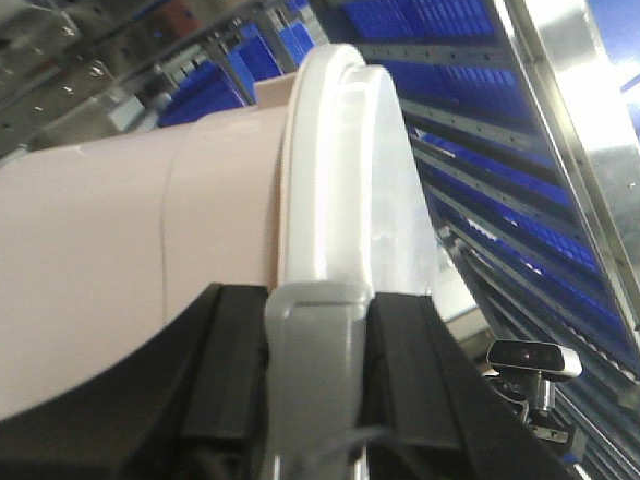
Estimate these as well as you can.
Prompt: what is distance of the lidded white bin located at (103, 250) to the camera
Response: 16 centimetres

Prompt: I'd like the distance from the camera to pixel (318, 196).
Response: 12 centimetres

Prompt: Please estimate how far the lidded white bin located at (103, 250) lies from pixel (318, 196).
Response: 8 centimetres

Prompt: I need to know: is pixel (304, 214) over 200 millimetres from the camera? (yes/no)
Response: no

